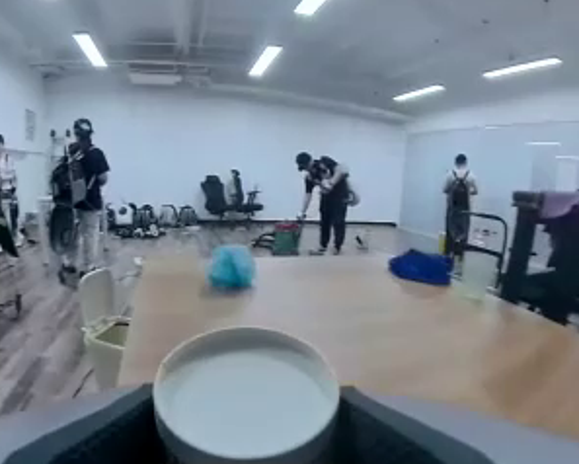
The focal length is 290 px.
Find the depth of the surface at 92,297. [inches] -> approximately 37 in
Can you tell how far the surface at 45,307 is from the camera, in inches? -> approximately 70 in
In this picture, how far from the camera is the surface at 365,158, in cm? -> approximately 716 cm
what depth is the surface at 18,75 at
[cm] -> approximately 331 cm
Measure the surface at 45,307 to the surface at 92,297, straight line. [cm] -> approximately 146 cm
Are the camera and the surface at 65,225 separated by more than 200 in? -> no
